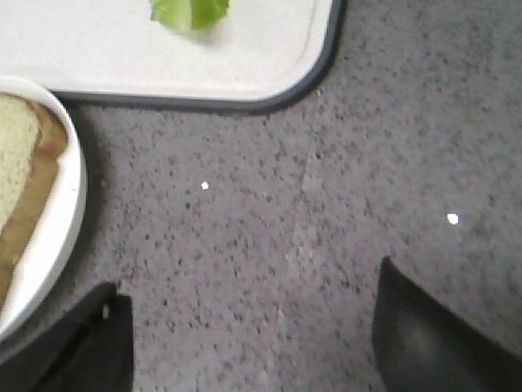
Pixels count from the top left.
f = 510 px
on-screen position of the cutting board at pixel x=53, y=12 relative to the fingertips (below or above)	Above
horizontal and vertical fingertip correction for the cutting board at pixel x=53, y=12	Left 0.141 m and up 0.051 m
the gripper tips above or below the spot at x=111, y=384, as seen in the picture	Above
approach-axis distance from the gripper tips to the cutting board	0.291 m
